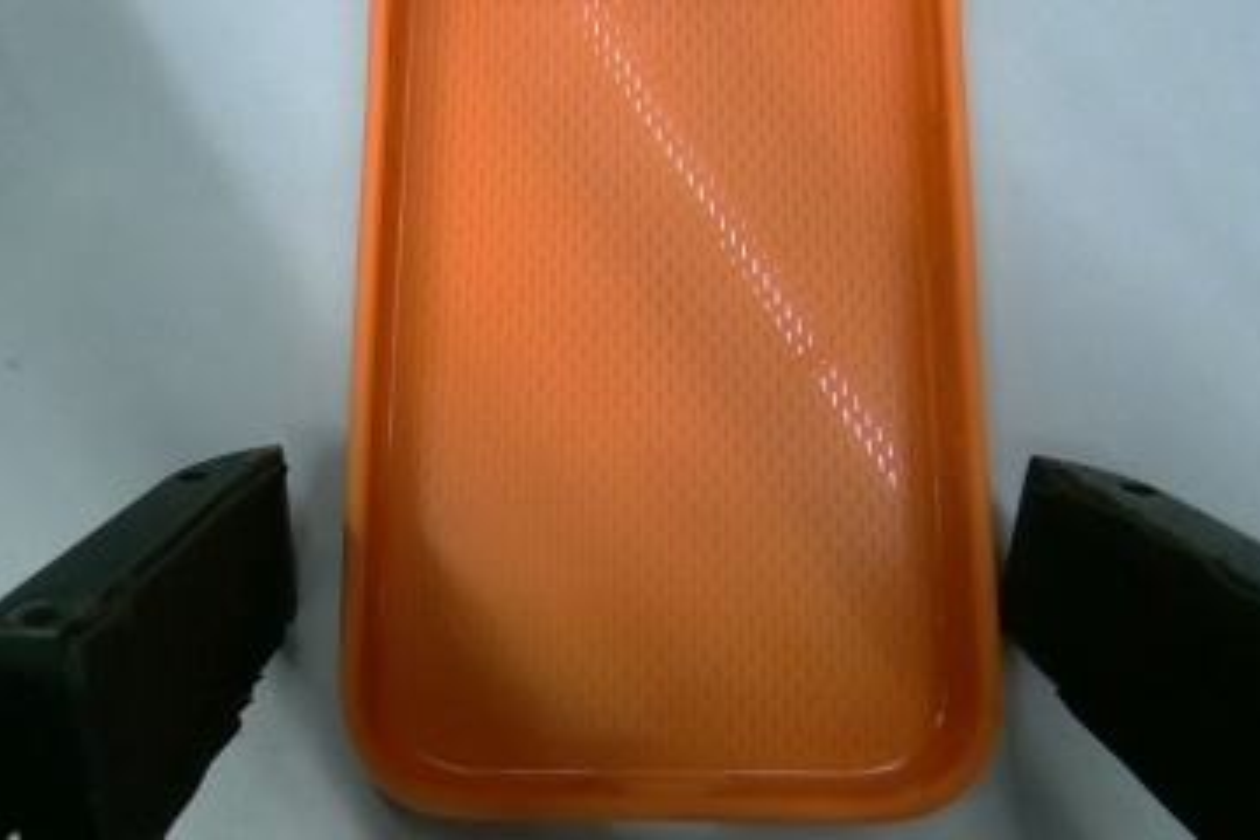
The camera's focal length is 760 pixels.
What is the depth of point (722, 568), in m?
0.09
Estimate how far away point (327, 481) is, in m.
0.10
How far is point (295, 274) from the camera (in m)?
0.10
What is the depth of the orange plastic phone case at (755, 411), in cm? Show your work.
Physical size: about 7.5 cm
Endpoints: (351, 411), (981, 411)
Apparent size = 981 - 351 = 630 px
Depth = focal length * physical size / apparent size = 760 * 7.5 / 630 = 9.0 cm
